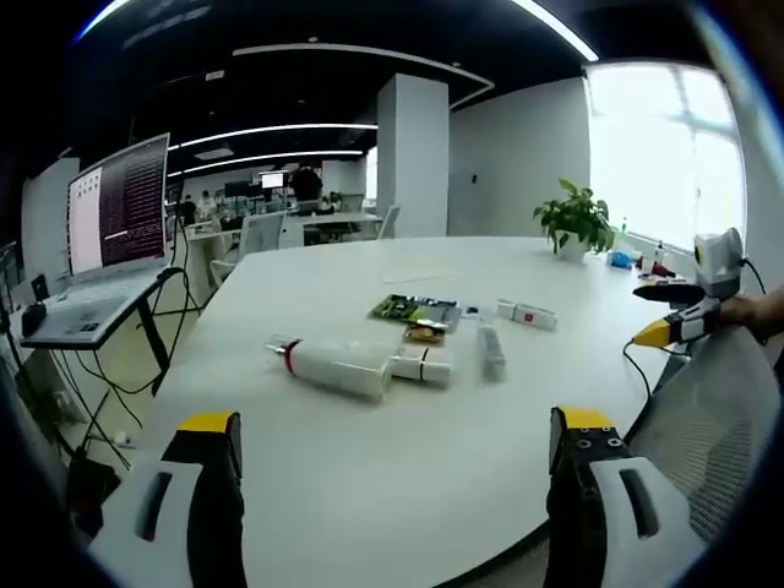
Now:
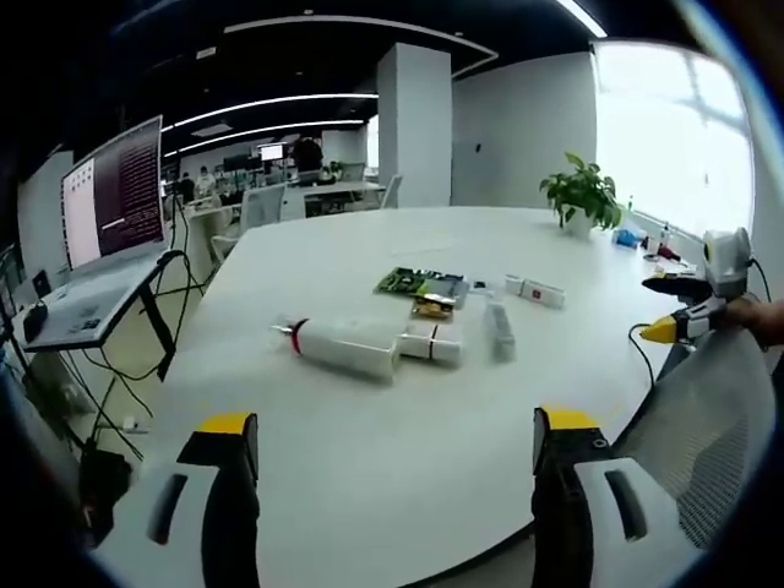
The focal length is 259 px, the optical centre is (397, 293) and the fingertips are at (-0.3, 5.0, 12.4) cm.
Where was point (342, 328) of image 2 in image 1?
[334, 350]
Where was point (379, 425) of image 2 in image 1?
[368, 442]
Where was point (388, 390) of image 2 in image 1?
[379, 408]
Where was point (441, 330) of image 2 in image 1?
[432, 352]
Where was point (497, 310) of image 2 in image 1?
[488, 333]
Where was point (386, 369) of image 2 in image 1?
[376, 388]
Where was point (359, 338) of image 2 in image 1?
[351, 359]
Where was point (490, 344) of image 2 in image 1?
[481, 365]
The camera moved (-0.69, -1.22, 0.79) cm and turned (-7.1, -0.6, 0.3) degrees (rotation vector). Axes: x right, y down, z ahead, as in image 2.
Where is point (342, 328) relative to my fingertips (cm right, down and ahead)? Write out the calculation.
Match in image 1: (334, 350)
Lens distortion: too large to triangulate
Depth ~ 30.0 cm
Right of the camera = (x - centre x) * depth / focal length = (342 - 397) * 30.0 / 259 = -6.4 cm
Down from the camera = (y - centre y) * depth / focal length = (328 - 293) * 30.0 / 259 = 4.1 cm
Offset = (right, down, depth) - fingertips = (-6.4, 4.1, 30.0) - (-0.3, 5.0, 12.4) = (-6.1, -0.9, 17.6) cm
Would the fingertips close on that exact spot? no
